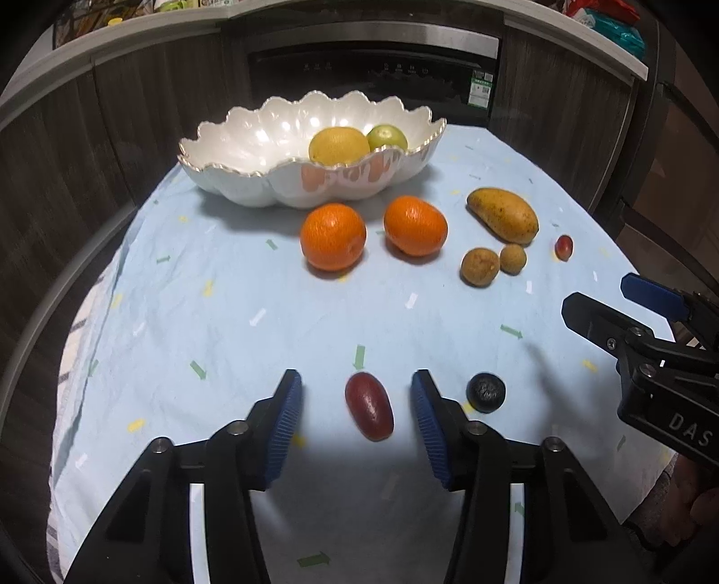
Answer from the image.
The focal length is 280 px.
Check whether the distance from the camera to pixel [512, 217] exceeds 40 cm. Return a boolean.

false

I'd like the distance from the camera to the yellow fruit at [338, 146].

21.9 cm

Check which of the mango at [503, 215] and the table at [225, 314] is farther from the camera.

the mango

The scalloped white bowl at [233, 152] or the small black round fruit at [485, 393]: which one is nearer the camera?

the small black round fruit

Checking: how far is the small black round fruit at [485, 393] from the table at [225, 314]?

15.8 cm

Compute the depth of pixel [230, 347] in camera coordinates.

14.8 cm

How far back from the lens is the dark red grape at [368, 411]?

11.4 cm

